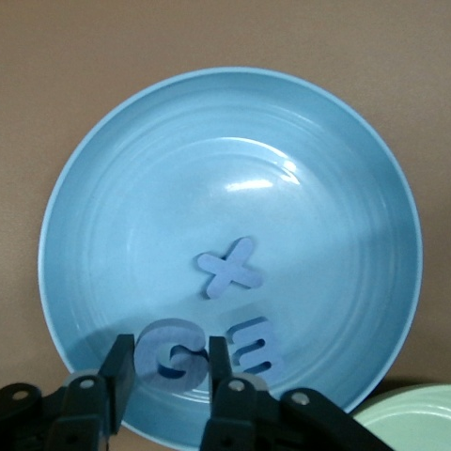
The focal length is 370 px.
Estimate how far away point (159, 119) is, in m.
0.187
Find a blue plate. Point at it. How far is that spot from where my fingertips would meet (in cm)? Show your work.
Where the fingertips would meet: pixel (170, 367), depth: about 16.4 cm
Blue plate: pixel (233, 206), depth: about 20.3 cm
Forward = object depth - fingertip depth = 20.3 - 16.4 = 3.9 cm
Right of the fingertips: about 3.2 cm
Down from the fingertips: about -7.5 cm
Distance = sqrt(forward^2 + right^2 + down^2) = sqrt(3.9^2 + 3.2^2 + (-7.5)^2) = 9.0 cm
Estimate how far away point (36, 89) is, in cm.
19.4
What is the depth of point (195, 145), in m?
0.197
